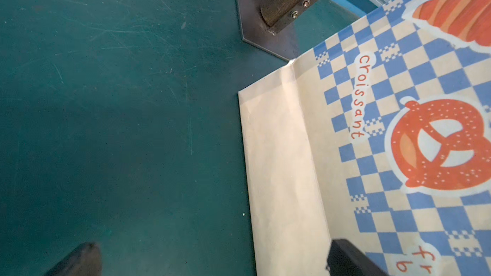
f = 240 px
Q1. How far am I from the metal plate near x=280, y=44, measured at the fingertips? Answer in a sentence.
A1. The straight-line distance between the gripper tips and the metal plate near x=280, y=44 is 32.7 centimetres.

